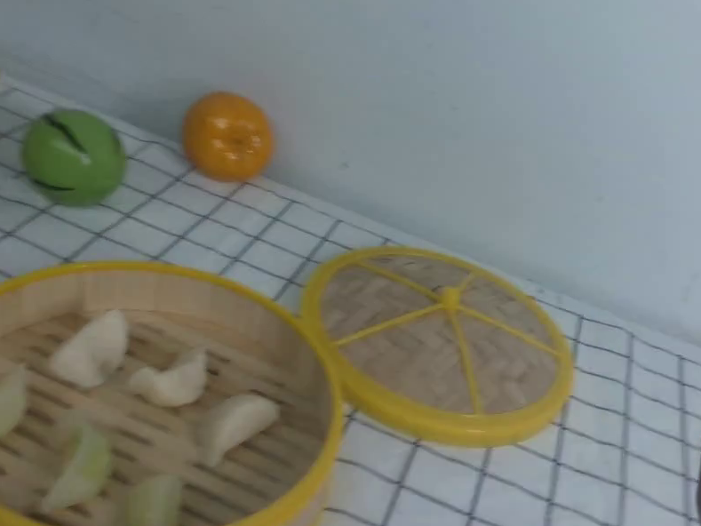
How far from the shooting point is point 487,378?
0.61m

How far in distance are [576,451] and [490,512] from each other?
0.345ft

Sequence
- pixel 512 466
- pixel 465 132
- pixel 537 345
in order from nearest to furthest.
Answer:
pixel 512 466
pixel 537 345
pixel 465 132

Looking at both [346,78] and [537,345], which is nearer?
[537,345]

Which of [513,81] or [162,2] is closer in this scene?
[513,81]

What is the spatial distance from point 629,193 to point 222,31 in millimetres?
416

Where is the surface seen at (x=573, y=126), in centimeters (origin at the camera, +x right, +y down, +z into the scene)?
(20.1, -12.3, 71.0)

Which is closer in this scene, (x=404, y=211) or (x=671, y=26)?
(x=671, y=26)

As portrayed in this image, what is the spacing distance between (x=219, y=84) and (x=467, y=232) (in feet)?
0.95

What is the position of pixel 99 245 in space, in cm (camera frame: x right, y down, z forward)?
(-20.2, -1.4, 68.5)

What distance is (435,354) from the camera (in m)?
0.62

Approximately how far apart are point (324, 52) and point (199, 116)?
136mm

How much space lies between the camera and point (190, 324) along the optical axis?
22.30 inches

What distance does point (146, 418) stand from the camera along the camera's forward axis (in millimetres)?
506

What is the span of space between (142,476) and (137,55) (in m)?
0.51

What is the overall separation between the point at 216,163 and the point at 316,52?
0.14 meters

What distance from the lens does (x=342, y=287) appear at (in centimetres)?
67.6

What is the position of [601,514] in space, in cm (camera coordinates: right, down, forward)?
(17.5, 17.6, 55.0)

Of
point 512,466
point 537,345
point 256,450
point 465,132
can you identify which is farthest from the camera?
point 465,132

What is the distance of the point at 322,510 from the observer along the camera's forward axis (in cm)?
49.8

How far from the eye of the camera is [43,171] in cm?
69.7

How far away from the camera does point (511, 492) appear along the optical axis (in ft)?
1.81

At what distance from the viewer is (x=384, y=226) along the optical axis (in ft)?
2.71
